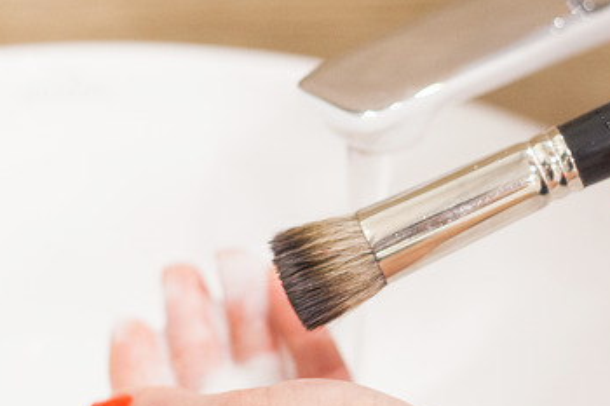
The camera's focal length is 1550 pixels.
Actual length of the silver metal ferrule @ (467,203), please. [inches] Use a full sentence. The length of the silver metal ferrule @ (467,203) is about 1.9 inches.
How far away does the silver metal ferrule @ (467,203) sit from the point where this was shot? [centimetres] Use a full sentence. The depth of the silver metal ferrule @ (467,203) is 34.2 centimetres.
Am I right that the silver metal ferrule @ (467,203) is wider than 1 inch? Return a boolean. False
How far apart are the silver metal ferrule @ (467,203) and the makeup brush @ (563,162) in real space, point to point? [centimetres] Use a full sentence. Going straight from the silver metal ferrule @ (467,203) to the makeup brush @ (563,162) covers 2.3 centimetres.
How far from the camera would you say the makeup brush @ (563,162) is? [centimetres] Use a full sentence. Relative to the camera, the makeup brush @ (563,162) sits at a depth of 33.8 centimetres.
